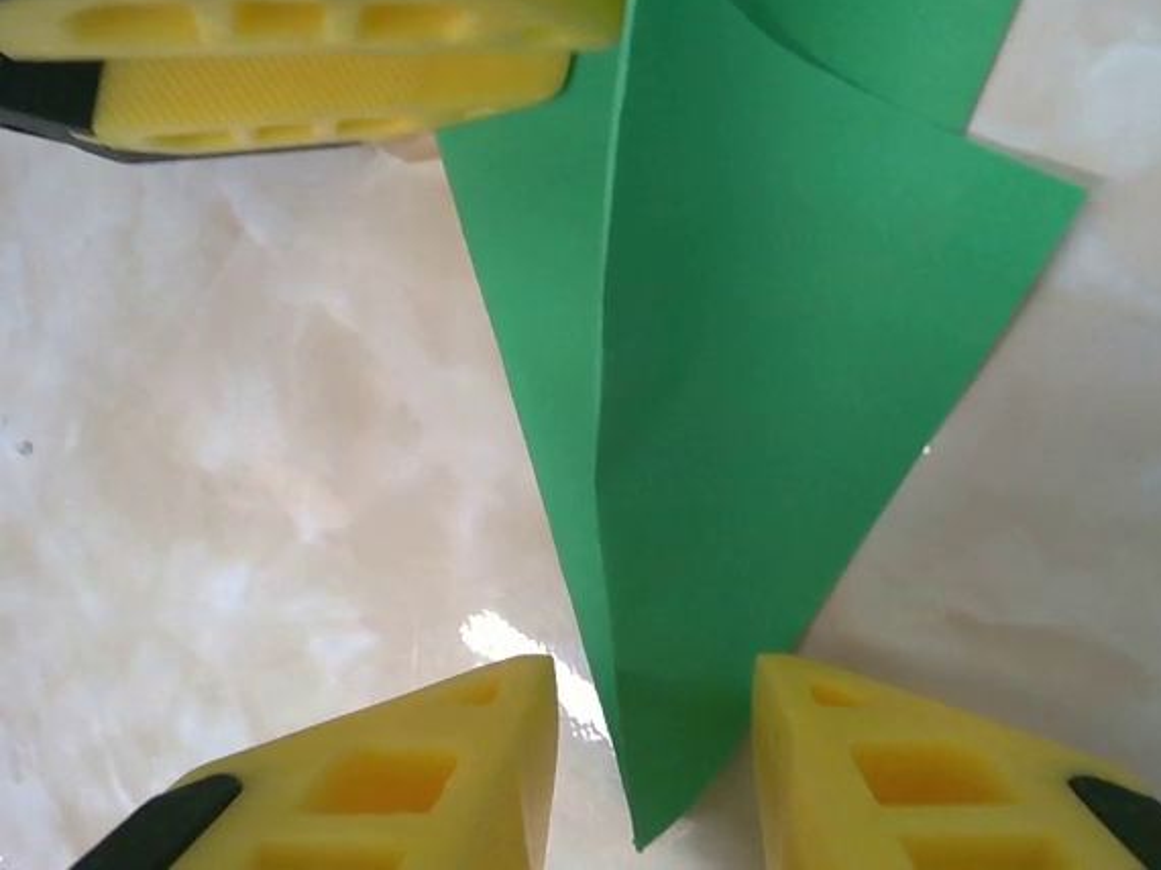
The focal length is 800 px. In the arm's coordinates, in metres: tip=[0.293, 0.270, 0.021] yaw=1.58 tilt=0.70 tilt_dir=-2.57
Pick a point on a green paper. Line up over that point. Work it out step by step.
Green paper: pixel (754, 269)
Spot straight below the gripper: (686, 676)
Gap right in the picture ~ 0.010 m
Gap up in the picture ~ 0.051 m
Picture right, in the arm's axes = (cos(yaw), sin(yaw)) = (cos(1.58), sin(1.58)) = (-0.009, 1.000)
Picture up, in the arm's axes = (-sin(yaw), cos(yaw)) = (-1.000, -0.009)
Move = gap right * picture right + gap up * picture up = 0.010 * (-0.009, 1.000) + 0.051 * (-1.000, -0.009) = (-0.051, 0.010) m
Target = tip + move = (0.293, 0.270) + (-0.051, 0.010) = (0.242, 0.280) m
Distance to move = sqrt((-0.051)**2 + 0.010**2) = 0.052 m
Lined up before the move (within 0.02 m)? 0.052 >= 0.02, so no
